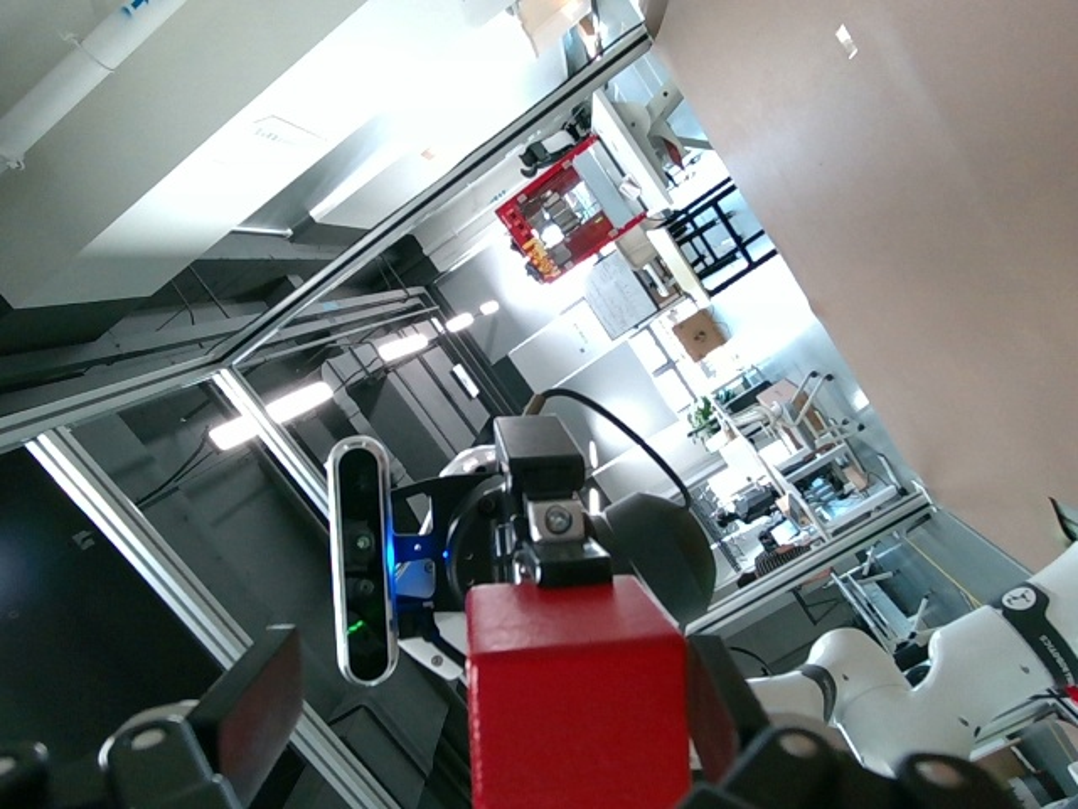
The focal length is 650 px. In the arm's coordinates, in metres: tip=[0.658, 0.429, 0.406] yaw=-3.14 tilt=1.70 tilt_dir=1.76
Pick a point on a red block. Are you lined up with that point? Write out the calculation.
Red block: at (575, 666)
Spot straight below the gripper: (545, 617)
Error right in the image ≈ 0.002 m
Error up in the image ≈ 0.019 m (measured parallel to the ground, though from here the point appears below the landing spot)
Image right, in the arm's axes = (cos(yaw), sin(yaw)) = (cos(-3.14), sin(-3.14)) = (-1.000, -0.002)
Image up, in the arm's axes = (-sin(yaw), cos(yaw)) = (0.002, -1.000)
Move = error right × image right + error up × image up = 0.002 × (-1.000, -0.002) + 0.019 × (0.002, -1.000) = (-0.002, -0.019) m
Target = tip + move = (0.658, 0.429) + (-0.002, -0.019) = (0.656, 0.410) m
Distance to move = √((-0.002)² + (-0.019)²) = 0.019 m
Lined up (within 0.02 m)? 0.019 < 0.02, so yes
